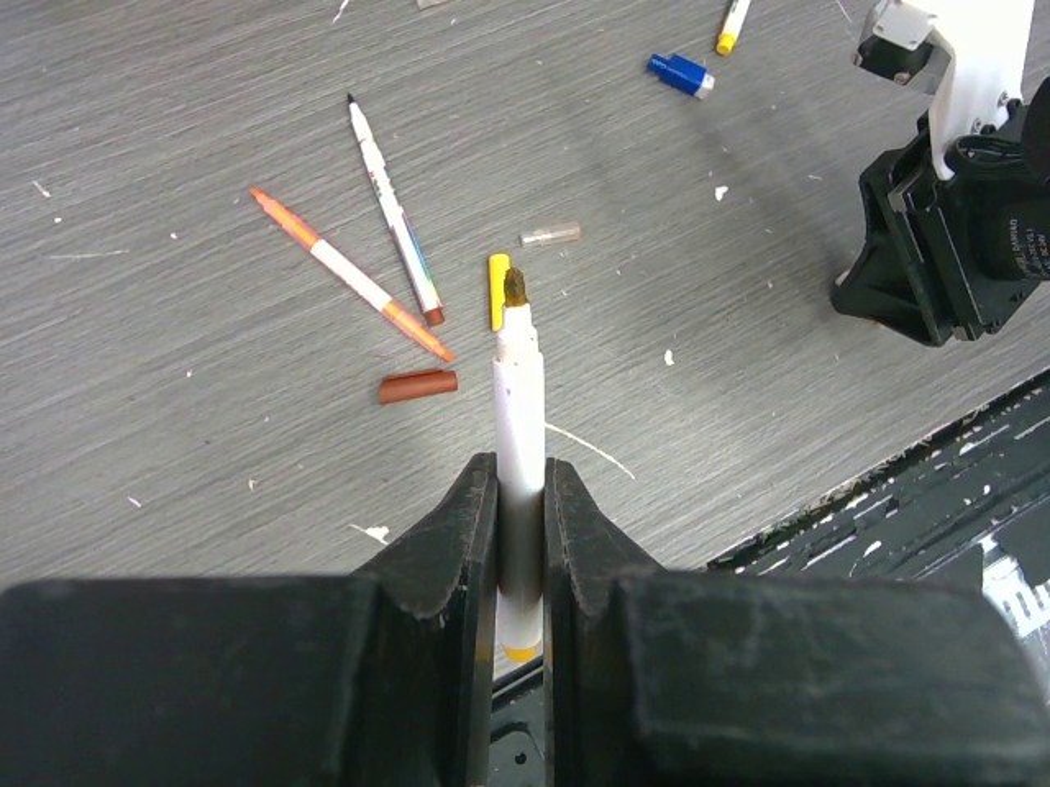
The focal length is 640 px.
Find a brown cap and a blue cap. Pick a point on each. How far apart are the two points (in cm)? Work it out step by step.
Brown cap: at (435, 381), depth ≈ 34.0 cm
Blue cap: at (676, 69), depth ≈ 37.3 cm
Offset across the image ≈ 22.8 cm
Depth offset = 37.3 − 34.0 = 3.3 cm
Straight-line distance = √(offset across the image² + depth offset²) = √(22.8² + 3.3²) = 23.0 cm
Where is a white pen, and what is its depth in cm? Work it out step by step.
Location: (396, 217)
Opposite edges: (348, 97), (438, 323)
Apparent span = √((438 − 348)² + (323 − 97)²) = 243 px
Real span ≈ 13.3 cm
Depth = focal length × real span ÷ apparent span = 640 × 13.3 ÷ 243 = 35.0 cm
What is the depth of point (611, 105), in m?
0.377
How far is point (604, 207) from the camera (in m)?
0.372
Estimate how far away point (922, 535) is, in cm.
39.0
